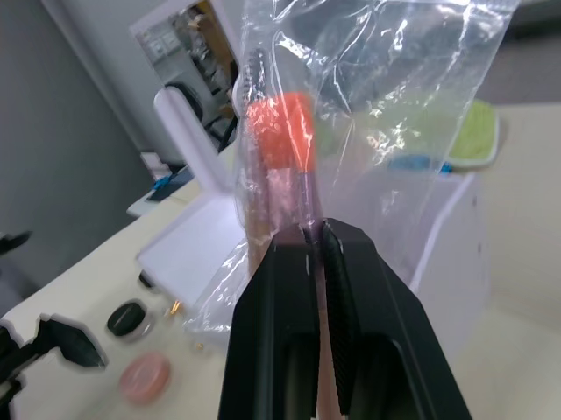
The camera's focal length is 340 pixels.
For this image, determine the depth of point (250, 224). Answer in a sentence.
Its depth is about 12.1 cm.
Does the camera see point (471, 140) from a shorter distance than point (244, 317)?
no
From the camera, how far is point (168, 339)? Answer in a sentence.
It's roughly 42.7 cm from the lens.
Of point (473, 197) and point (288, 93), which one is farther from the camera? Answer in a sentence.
Point (473, 197) is more distant.
